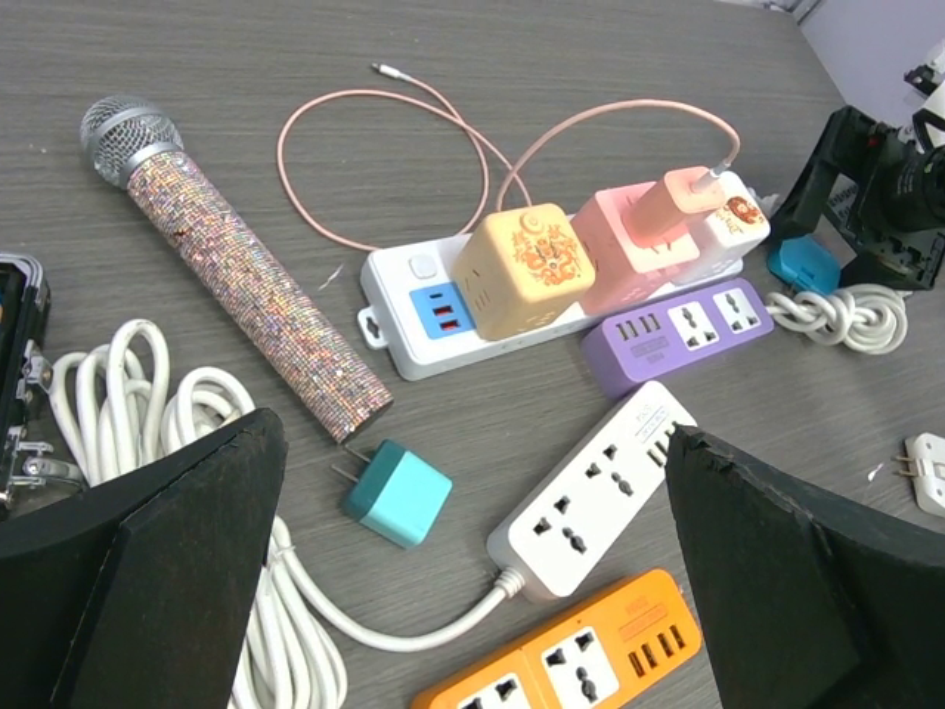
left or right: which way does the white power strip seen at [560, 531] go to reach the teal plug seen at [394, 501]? Left
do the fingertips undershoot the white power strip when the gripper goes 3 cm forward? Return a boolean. True
